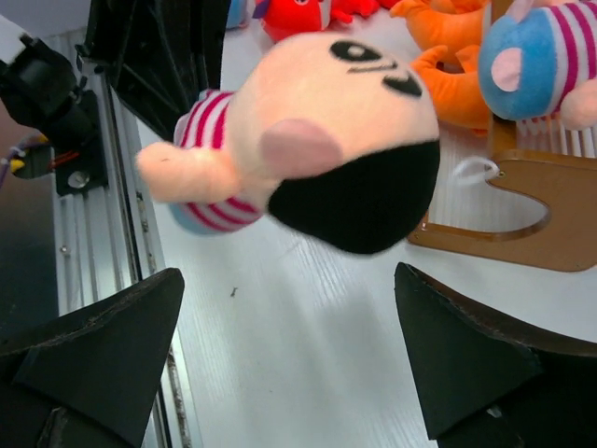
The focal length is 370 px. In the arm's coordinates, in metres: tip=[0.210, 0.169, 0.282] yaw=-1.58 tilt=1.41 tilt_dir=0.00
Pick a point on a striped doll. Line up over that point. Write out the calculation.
Striped doll: pixel (537, 56)
Spot straight below the gripper: (312, 377)
Offset right in the image ~ 0.171 m
Offset up in the image ~ 0.175 m
Image right, in the arm's axes = (cos(yaw), sin(yaw)) = (cos(-1.58), sin(-1.58)) = (-0.009, -1.000)
Image up, in the arm's axes = (-sin(yaw), cos(yaw)) = (1.000, -0.009)
Move = offset right * image right + offset up * image up = 0.171 * (-0.009, -1.000) + 0.175 * (1.000, -0.009) = (0.173, -0.173) m
New position = tip + move = (0.210, 0.169) + (0.173, -0.173) = (0.383, -0.004) m
Length of the move = sqrt(0.173**2 + (-0.173)**2) = 0.245 m
Lined up already (within 0.02 m)? 0.245 >= 0.02, so no
